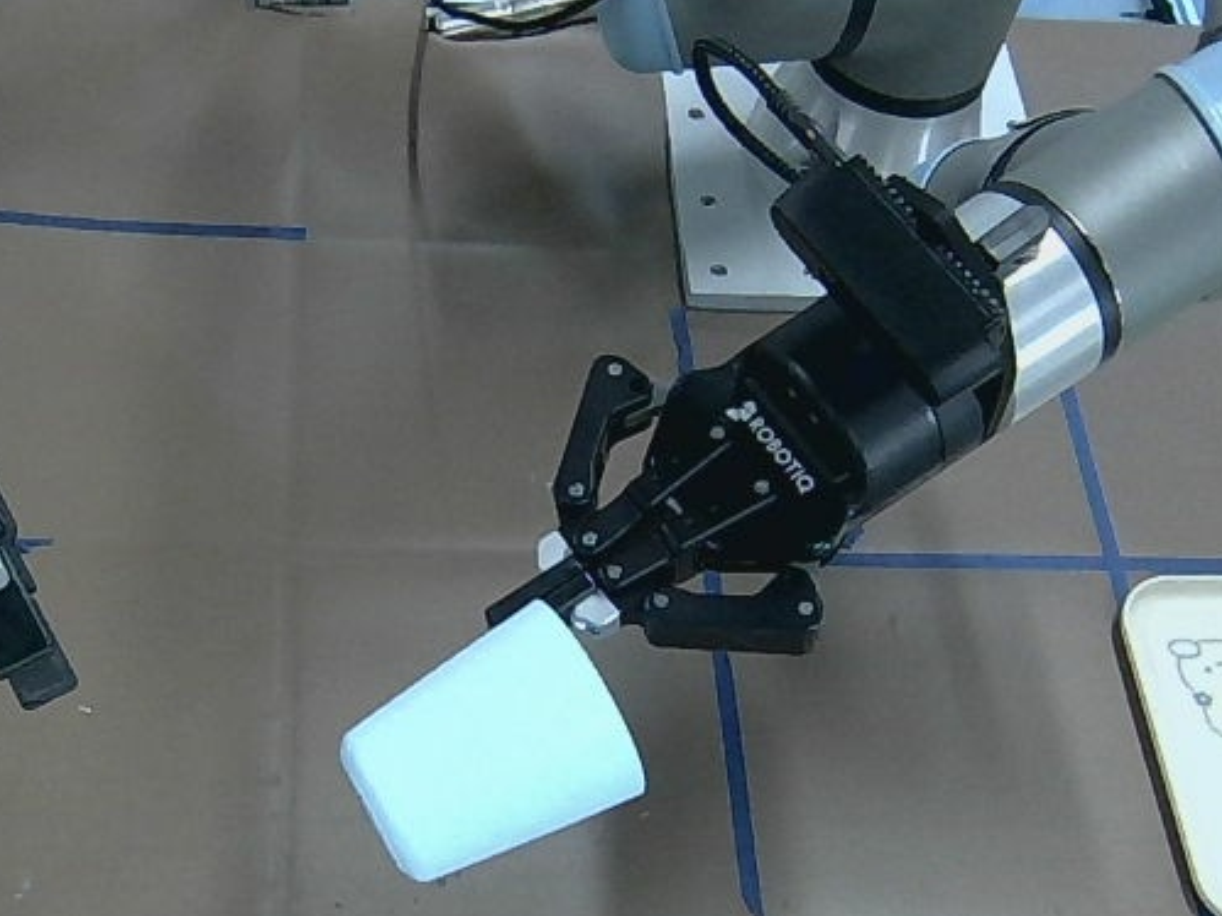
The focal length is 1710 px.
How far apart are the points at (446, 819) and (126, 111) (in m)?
0.755
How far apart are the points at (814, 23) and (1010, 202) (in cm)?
43.3
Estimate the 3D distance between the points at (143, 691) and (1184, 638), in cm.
58.4
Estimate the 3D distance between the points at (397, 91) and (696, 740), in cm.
50.8
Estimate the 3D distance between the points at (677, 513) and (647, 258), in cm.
55.3
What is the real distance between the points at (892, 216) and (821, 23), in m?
0.500
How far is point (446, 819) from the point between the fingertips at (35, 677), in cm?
14.7
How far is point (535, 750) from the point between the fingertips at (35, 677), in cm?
17.0
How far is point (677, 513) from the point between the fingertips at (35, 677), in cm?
22.6
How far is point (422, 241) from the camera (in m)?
1.094
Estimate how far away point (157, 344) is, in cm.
103.7
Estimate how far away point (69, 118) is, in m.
1.137
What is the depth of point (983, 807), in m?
0.911
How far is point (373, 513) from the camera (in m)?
0.986
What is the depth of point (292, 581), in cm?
95.5
